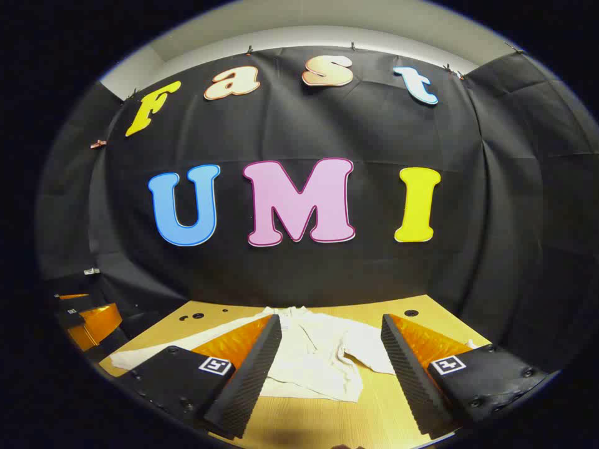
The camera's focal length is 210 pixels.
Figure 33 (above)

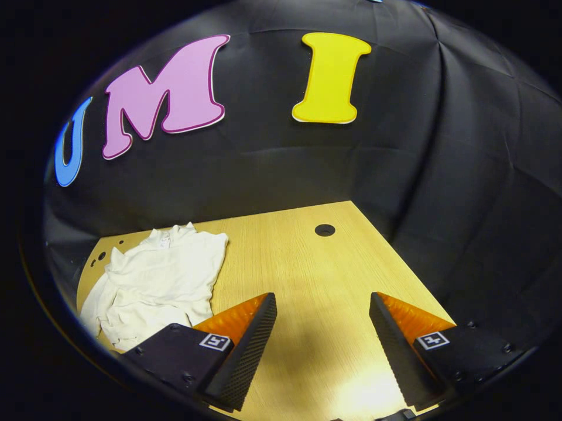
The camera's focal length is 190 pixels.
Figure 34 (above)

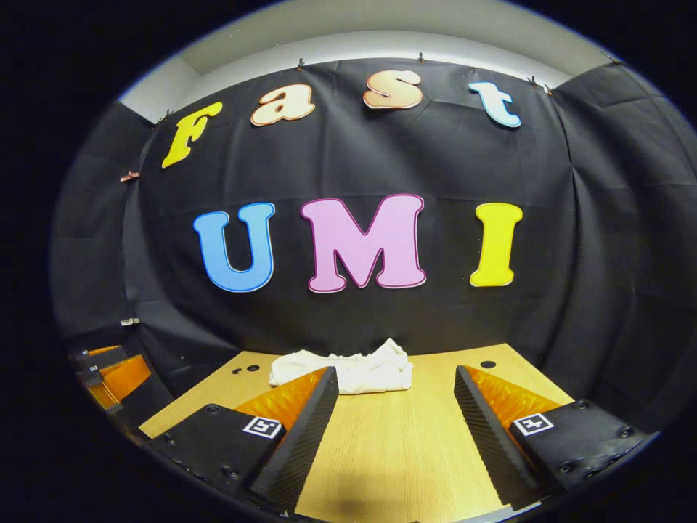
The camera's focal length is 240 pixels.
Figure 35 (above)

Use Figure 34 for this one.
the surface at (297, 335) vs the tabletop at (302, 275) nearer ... the surface at (297, 335)
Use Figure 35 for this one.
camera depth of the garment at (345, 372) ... 68.6 cm
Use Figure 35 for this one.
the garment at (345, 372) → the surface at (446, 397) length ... 33.4 cm
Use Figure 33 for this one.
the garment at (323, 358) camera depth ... 41.3 cm
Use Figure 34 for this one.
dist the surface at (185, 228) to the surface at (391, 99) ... 75.2 cm
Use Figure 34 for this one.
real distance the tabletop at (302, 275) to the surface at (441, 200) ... 48.6 cm
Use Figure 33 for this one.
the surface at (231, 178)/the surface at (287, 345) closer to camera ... the surface at (287, 345)
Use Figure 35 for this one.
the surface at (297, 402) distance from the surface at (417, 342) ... 75.3 cm
